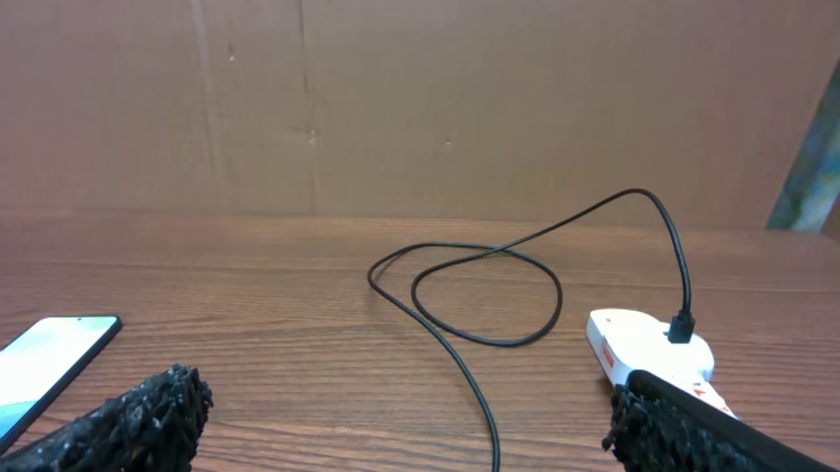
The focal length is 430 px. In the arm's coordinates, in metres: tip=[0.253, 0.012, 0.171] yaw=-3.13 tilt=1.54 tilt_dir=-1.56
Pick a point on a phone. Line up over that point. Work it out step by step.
Phone: at (47, 354)
Where the gripper would land: below the picture
Gap right in the picture ≈ -0.306 m
Gap up in the picture ≈ 0.200 m
Picture right, in the arm's axes = (cos(yaw), sin(yaw)) = (cos(-3.13), sin(-3.13)) = (-1.000, -0.012)
Picture up, in the arm's axes = (-sin(yaw), cos(yaw)) = (0.012, -1.000)
Move = gap right × picture right + gap up × picture up = -0.306 × (-1.000, -0.012) + 0.200 × (0.012, -1.000) = (0.308, -0.196) m
Target = tip + move = (0.253, 0.012) + (0.308, -0.196) = (0.561, -0.184) m
Distance to move = √(0.308² + (-0.196)²) = 0.365 m
Already lined up (within 0.02 m)? 0.365 ≥ 0.02, so no
